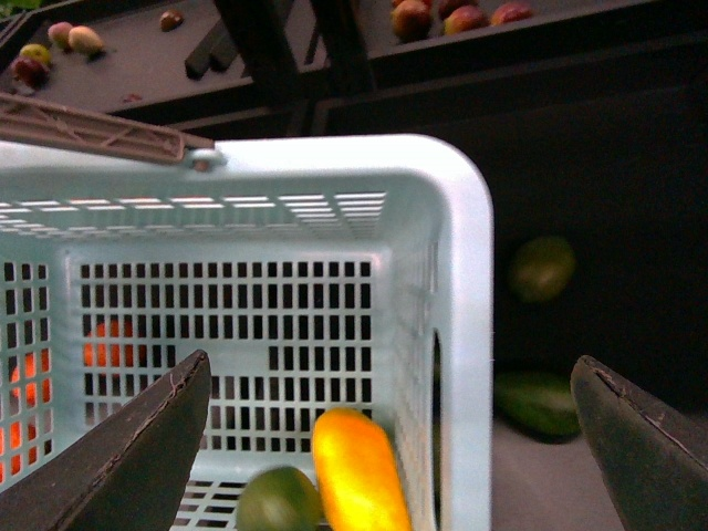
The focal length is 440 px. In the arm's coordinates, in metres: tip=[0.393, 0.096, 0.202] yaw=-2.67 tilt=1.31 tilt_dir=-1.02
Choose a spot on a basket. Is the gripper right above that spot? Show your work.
Basket: at (311, 260)
Spot straight below the gripper: (448, 524)
Gap right in the picture ~ -0.096 m
Gap up in the picture ~ 0.230 m
Picture right, in the arm's axes = (cos(yaw), sin(yaw)) = (cos(-2.67), sin(-2.67)) = (-0.891, -0.454)
Picture up, in the arm's axes = (-sin(yaw), cos(yaw)) = (0.454, -0.891)
Move = gap right * picture right + gap up * picture up = -0.096 * (-0.891, -0.454) + 0.230 * (0.454, -0.891) = (0.190, -0.161) m
Target = tip + move = (0.393, 0.096) + (0.190, -0.161) = (0.583, -0.065) m
Length of the move = sqrt(0.190**2 + (-0.161)**2) = 0.249 m
Lined up (within 0.02 m)? 0.249 >= 0.02, so no
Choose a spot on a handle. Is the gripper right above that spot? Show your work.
Handle: at (30, 121)
Spot straight below the gripper: (448, 524)
Gap right in the picture ~ -0.104 m
Gap up in the picture ~ 0.076 m
Picture right, in the arm's axes = (cos(yaw), sin(yaw)) = (cos(-2.67), sin(-2.67)) = (-0.891, -0.454)
Picture up, in the arm's axes = (-sin(yaw), cos(yaw)) = (0.454, -0.891)
Move = gap right * picture right + gap up * picture up = -0.104 * (-0.891, -0.454) + 0.076 * (0.454, -0.891) = (0.127, -0.020) m
Target = tip + move = (0.393, 0.096) + (0.127, -0.020) = (0.520, 0.076) m
Length of the move = sqrt(0.127**2 + (-0.020)**2) = 0.129 m
Lined up (within 0.02 m)? 0.129 >= 0.02, so no
